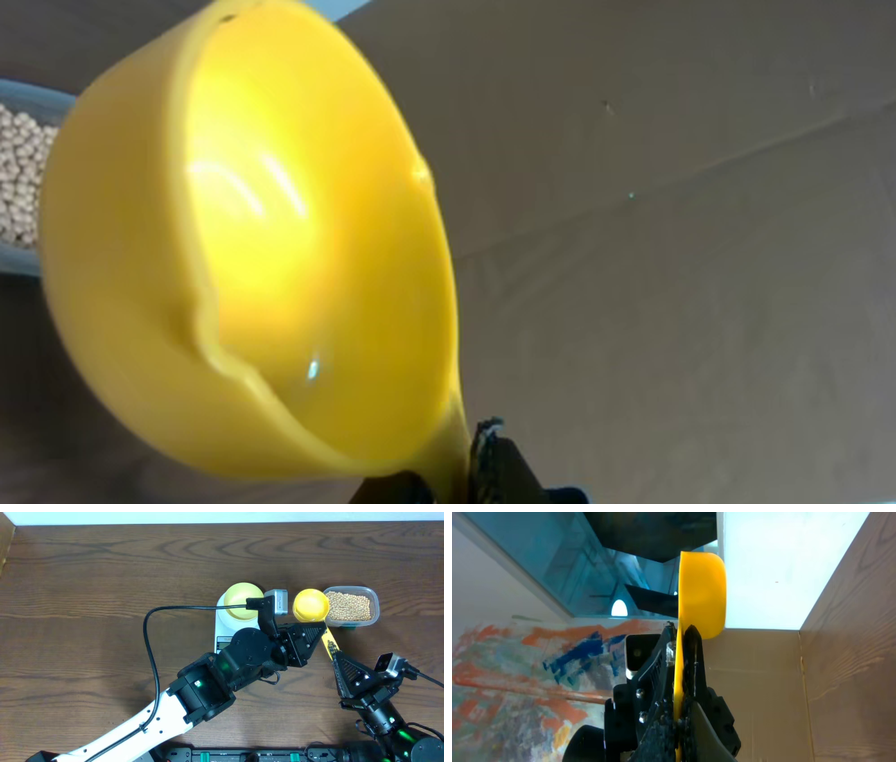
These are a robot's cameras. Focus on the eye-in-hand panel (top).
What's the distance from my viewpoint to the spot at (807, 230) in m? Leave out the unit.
0.621
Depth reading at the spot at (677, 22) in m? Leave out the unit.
0.673
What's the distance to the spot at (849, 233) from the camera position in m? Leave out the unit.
0.602
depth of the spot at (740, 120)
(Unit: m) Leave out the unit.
0.647
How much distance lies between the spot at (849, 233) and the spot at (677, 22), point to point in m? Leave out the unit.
0.300
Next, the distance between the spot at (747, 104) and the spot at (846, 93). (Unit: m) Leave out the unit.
0.092
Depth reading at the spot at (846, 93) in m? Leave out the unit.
0.599
